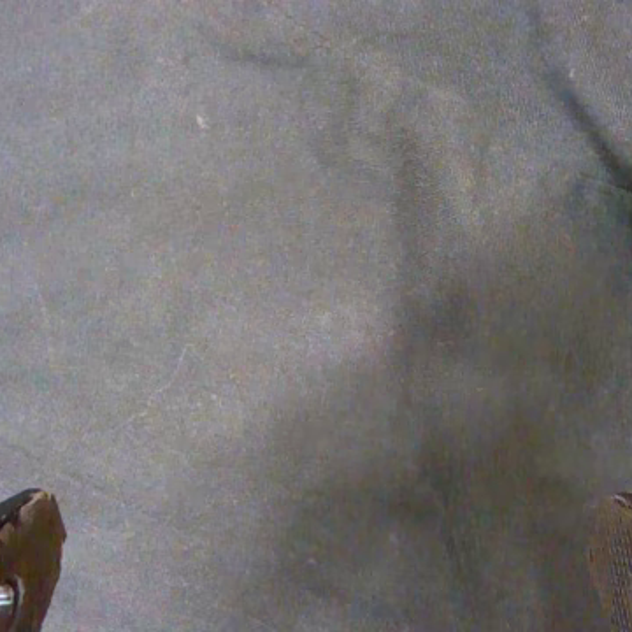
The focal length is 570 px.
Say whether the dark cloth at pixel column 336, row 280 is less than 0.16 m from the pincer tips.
Yes.
